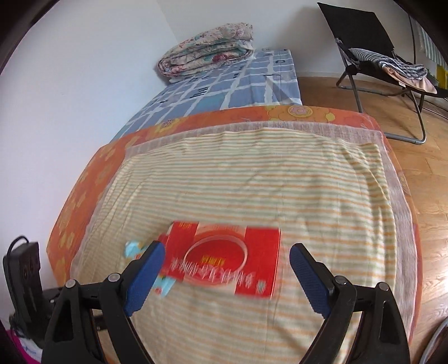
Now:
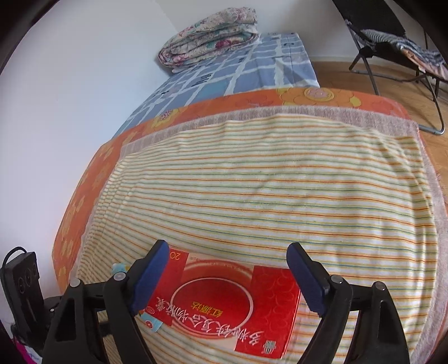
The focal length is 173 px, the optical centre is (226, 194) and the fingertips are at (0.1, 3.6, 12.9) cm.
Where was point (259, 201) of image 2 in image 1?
[248, 189]
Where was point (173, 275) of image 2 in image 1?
[185, 239]
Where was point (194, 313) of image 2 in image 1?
[202, 266]
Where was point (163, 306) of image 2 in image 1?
[177, 265]
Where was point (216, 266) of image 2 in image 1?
[219, 230]
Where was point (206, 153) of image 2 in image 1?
[208, 155]
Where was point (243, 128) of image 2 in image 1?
[237, 138]
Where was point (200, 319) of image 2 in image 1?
[207, 271]
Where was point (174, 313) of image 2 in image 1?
[185, 269]
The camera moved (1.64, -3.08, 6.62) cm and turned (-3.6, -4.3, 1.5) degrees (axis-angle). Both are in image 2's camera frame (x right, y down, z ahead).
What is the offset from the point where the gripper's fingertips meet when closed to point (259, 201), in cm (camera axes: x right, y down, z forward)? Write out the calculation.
Same point in image 1: (248, 189)
Lens distortion: small
Corrected for the turn = (248, 189) rotated by (3.6, 4.3, -1.5) degrees = (261, 177)
Shift in y = 177 - 201 = -24 px
Pixels from centre = 177 - 194 = -17 px
Depth = (focal length * move down - pixels from centre * move ahead) / shift = (173 * (-3.08) - (-17) * 6.62) / (-24) = (-532.84 - (-112.54)) / (-24) = -420.3 / (-24) = 17.5 cm
Right of the camera = (x - centre x) * depth / focal length = (259 - 226) * 17.5 / 173 = 3.3 cm
Down from the camera = (y - centre y) * depth / focal length = (201 - 194) * 17.5 / 173 = 0.7 cm
From the fingertips = (right, down, depth) - fingertips = (3.3, 0.7, 17.5) - (0.1, 3.6, 12.9) = (3.2, -2.9, 4.6) cm
Between the fingers? no
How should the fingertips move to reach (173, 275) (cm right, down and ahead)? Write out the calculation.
Same point in image 1: (185, 239)
Lens distortion: too large to triangulate
Depth ~ 13.9 cm
Right of the camera ~ -4.7 cm
Down from the camera ~ 7.3 cm
From the fingertips = (right, down, depth) - fingertips = (-4.7, 7.3, 13.9) - (0.1, 3.6, 12.9) = (-4.8, 3.7, 1.0) cm
Between the fingers? no
